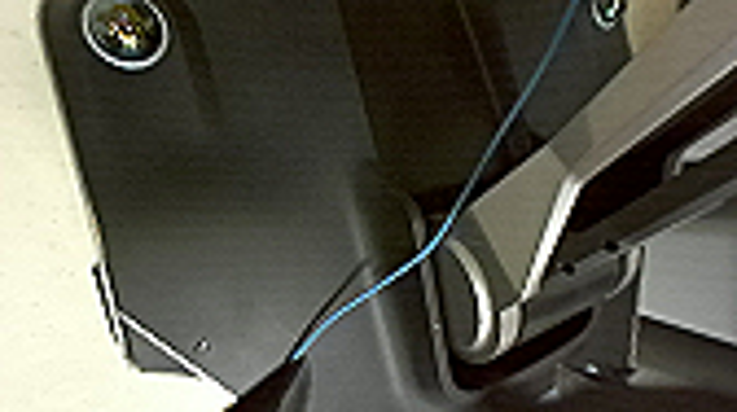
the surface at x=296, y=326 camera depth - 312 mm
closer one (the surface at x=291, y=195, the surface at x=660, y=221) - the surface at x=660, y=221
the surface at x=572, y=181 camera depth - 229 mm
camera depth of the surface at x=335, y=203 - 333 mm
